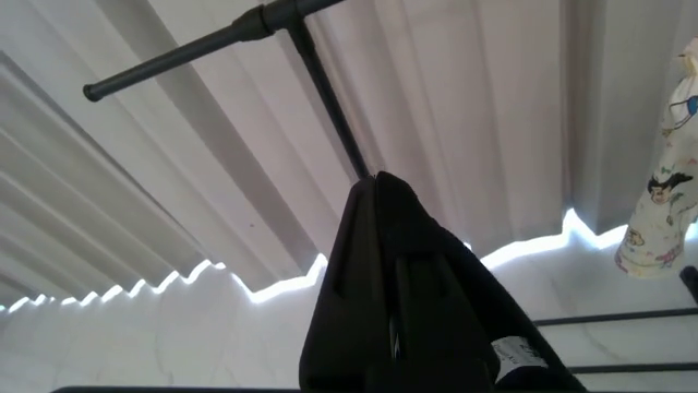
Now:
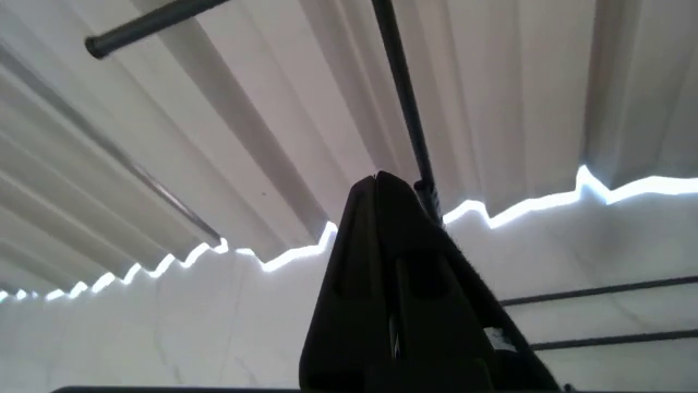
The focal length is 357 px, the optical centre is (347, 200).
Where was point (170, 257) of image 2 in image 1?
[173, 275]
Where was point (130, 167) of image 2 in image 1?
[138, 189]
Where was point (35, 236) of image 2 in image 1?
[54, 248]
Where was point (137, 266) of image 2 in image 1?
[142, 282]
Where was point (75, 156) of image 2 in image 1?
[90, 178]
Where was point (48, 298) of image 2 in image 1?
[62, 305]
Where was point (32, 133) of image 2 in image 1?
[54, 157]
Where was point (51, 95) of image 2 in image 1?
[71, 125]
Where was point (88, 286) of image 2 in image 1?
[99, 296]
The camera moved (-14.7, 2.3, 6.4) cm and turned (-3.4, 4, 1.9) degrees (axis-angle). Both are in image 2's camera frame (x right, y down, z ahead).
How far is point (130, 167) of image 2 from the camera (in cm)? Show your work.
In image 1: (138, 189)
Lens distortion: small
With the camera's turn undone = (138, 189) rotated by (3.4, -4, -1.9) degrees = (102, 174)
Disparity in x = 102 - 130 = -28 px
Pixels from centre = 102 - 347 = -245 px
Depth = (focal length * move right - pixels from centre * move ahead) / disparity = (357 * (-14.7) - (-245) * 6.4) / (-28) = (-5247.9 - (-1568)) / (-28) = -3679.9 / (-28) = 131.4 cm
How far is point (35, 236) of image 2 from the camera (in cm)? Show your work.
In image 1: (54, 248)
Lens distortion: small
With the camera's turn undone = (54, 248) rotated by (3.4, -4, -1.9) degrees = (14, 240)
Disparity in x = 14 - 35 = -21 px
Pixels from centre = 14 - 347 = -333 px
Depth = (focal length * move right - pixels from centre * move ahead) / disparity = (357 * (-14.7) - (-333) * 6.4) / (-21) = (-5247.9 - (-2131.2)) / (-21) = -3116.7 / (-21) = 148.4 cm
